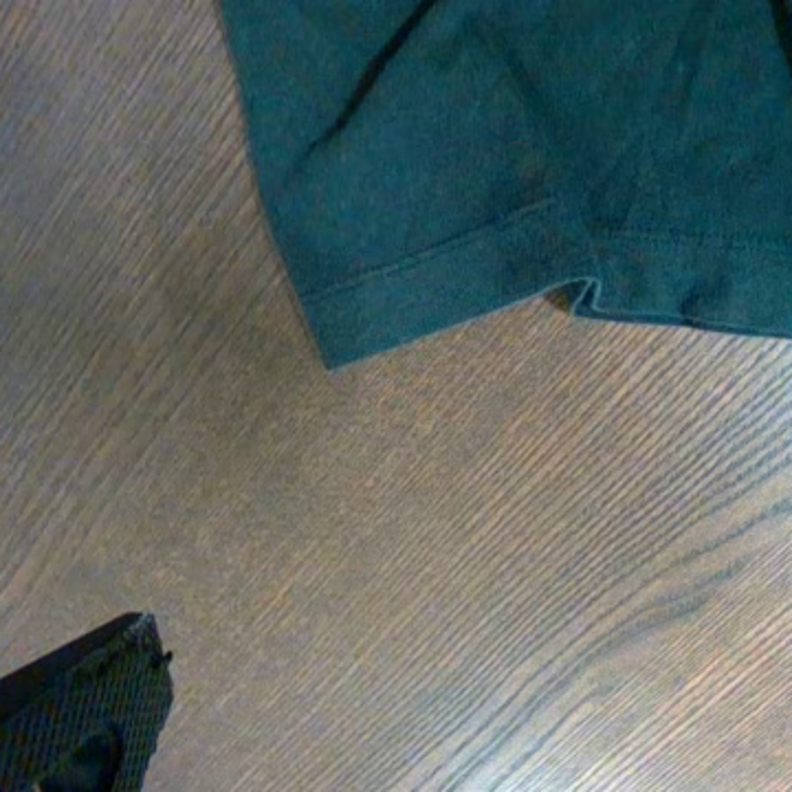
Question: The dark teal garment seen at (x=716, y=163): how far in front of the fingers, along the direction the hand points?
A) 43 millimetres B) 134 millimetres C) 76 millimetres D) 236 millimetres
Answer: B) 134 millimetres

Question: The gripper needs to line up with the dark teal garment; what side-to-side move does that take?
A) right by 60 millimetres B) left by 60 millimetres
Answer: A) right by 60 millimetres

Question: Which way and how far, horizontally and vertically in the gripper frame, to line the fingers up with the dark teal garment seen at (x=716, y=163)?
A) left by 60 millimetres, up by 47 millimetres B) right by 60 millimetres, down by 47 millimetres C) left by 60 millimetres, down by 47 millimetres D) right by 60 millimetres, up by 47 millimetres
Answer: D) right by 60 millimetres, up by 47 millimetres

